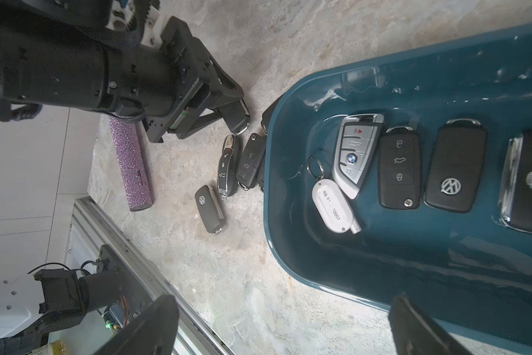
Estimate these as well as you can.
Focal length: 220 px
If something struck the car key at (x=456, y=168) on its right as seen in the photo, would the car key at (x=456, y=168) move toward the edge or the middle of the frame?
the middle

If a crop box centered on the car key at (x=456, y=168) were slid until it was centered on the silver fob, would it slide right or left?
left

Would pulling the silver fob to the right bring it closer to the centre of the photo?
no

